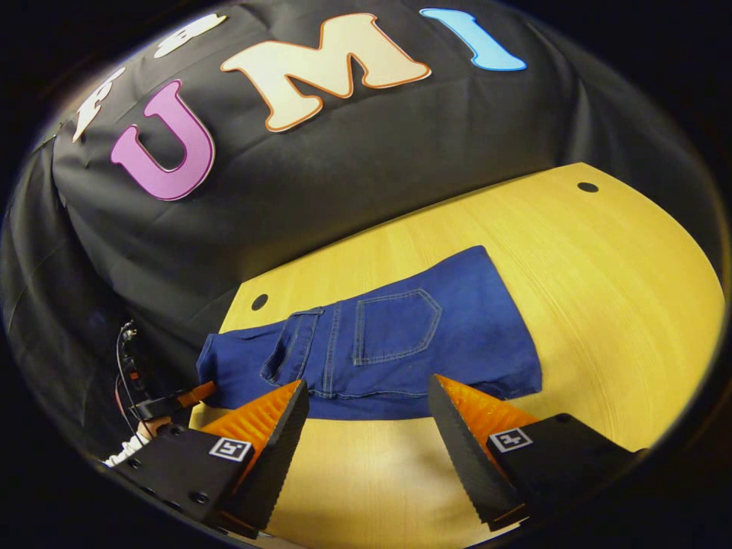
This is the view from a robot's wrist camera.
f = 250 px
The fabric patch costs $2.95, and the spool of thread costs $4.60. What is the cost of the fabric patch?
The fabric patch costs $2.95.
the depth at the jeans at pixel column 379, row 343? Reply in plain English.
The depth is 30.6 centimetres.
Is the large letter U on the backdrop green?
No, it is purple.
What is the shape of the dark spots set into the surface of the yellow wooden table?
Round
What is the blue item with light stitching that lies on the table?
A denim garment
